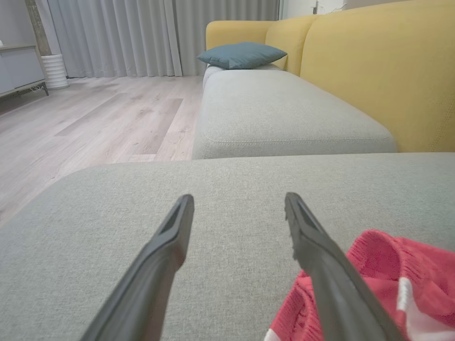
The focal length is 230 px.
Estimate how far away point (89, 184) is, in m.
0.352
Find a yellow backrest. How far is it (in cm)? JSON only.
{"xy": [430, 62], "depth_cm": 55.6}
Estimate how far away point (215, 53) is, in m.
1.604
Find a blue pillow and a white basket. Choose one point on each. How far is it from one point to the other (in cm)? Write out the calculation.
Blue pillow: at (247, 55), depth ~ 152.2 cm
White basket: at (58, 82), depth ~ 262.1 cm
Difference across the image ~ 218.8 cm
Depth difference = 262.1 - 152.2 = 109.9 cm
Straight-line distance = sqrt(difference across the image**2 + depth difference**2) = sqrt(218.8**2 + 109.9**2) = 244.8 cm
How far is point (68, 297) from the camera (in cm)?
19.5
